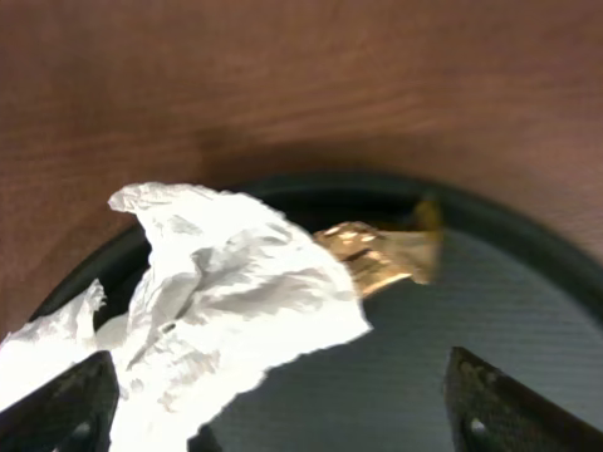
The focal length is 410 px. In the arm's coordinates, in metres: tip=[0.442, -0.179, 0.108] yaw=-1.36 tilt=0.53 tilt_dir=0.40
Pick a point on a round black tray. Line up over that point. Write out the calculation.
Round black tray: at (524, 301)
Going straight down, the gripper lands at: (300, 318)
Gap right in the picture ~ 0.105 m
Gap up in the picture ~ 0.005 m
Picture right, in the arm's axes = (cos(yaw), sin(yaw)) = (cos(-1.36), sin(-1.36)) = (0.209, -0.978)
Picture up, in the arm's axes = (-sin(yaw), cos(yaw)) = (0.978, 0.209)
Move = gap right * picture right + gap up * picture up = 0.105 * (0.209, -0.978) + 0.005 * (0.978, 0.209) = (0.027, -0.102) m
Goal = tip + move = (0.442, -0.179) + (0.027, -0.102) = (0.469, -0.281) m
Distance to move = sqrt(0.027**2 + (-0.102)**2) = 0.106 m
Already lined up (within 0.02 m)? 0.106 >= 0.02, so no
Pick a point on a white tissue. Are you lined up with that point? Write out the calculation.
White tissue: at (245, 301)
Going straight down, the gripper lands at: (300, 318)
Gap right in the picture ~ -0.023 m
Gap up in the picture ~ 0.006 m
Picture right, in the arm's axes = (cos(yaw), sin(yaw)) = (cos(-1.36), sin(-1.36)) = (0.209, -0.978)
Picture up, in the arm's axes = (-sin(yaw), cos(yaw)) = (0.978, 0.209)
Move = gap right * picture right + gap up * picture up = -0.023 * (0.209, -0.978) + 0.006 * (0.978, 0.209) = (0.001, 0.024) m
Goal = tip + move = (0.442, -0.179) + (0.001, 0.024) = (0.443, -0.155) m
Distance to move = sqrt(0.001**2 + 0.024**2) = 0.024 m
Lined up (within 0.02 m)? 0.024 >= 0.02, so no
